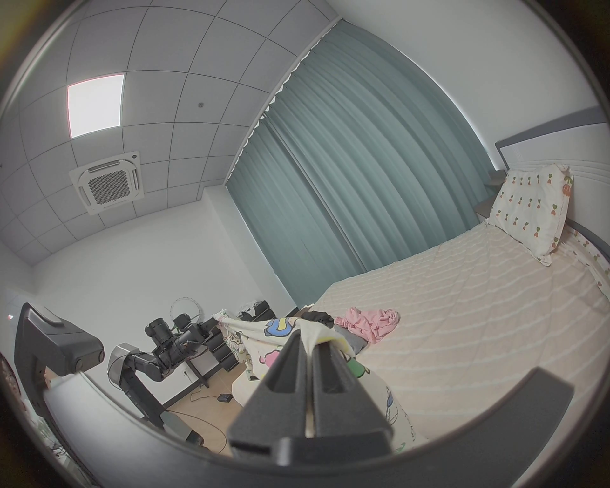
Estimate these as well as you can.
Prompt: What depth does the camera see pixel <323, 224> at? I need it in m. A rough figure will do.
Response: 2.07 meters

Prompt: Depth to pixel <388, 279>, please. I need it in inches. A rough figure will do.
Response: 46 inches

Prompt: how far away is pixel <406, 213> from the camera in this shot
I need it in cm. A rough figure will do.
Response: 145 centimeters

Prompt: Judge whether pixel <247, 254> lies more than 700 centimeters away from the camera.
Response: No

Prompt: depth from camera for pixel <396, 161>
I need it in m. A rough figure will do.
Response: 1.33 meters

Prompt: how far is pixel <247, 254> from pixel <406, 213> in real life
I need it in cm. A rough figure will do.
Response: 254 centimeters

